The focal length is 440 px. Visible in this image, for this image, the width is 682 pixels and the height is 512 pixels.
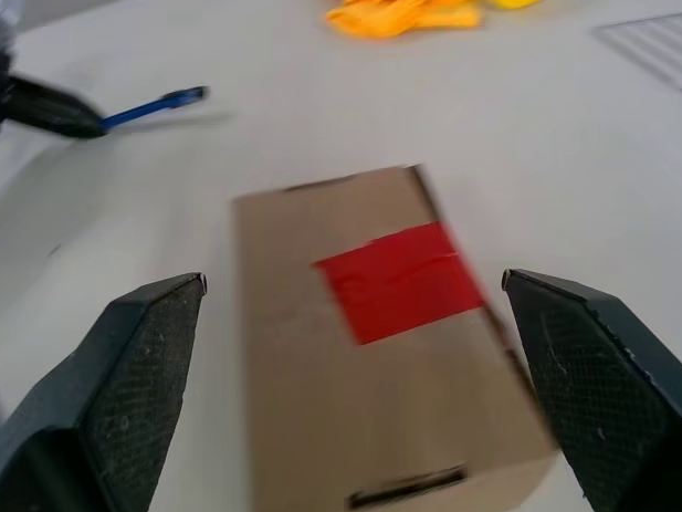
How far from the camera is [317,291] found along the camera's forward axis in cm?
16.7

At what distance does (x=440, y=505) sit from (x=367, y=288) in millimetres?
75

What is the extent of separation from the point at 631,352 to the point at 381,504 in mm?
81

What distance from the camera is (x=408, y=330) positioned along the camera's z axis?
14.9 centimetres

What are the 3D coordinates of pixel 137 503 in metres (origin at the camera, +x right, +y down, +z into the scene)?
(-0.031, 0.038, 0.066)

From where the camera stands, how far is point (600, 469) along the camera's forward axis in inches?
2.65

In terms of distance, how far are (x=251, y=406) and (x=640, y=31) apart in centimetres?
50.8

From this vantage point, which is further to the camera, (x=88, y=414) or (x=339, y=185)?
(x=339, y=185)

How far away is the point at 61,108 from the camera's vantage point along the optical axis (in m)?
0.351

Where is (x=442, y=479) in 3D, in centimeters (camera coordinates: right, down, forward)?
(2.7, 6.0, 11.7)

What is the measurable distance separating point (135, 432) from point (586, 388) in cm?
7.1

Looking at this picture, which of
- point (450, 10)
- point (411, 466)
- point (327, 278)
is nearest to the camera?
point (411, 466)

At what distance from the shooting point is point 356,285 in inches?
6.59

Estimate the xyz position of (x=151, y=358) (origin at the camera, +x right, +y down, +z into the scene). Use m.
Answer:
(-0.031, 0.017, 0.072)

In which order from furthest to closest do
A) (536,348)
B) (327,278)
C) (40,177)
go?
(40,177), (327,278), (536,348)

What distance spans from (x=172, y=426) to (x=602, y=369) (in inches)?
2.91

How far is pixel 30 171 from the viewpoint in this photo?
0.359m

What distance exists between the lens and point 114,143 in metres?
0.374

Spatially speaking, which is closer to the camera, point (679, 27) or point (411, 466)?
point (411, 466)

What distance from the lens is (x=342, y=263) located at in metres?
0.177

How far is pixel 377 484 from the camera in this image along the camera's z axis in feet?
0.386

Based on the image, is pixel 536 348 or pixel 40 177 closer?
pixel 536 348
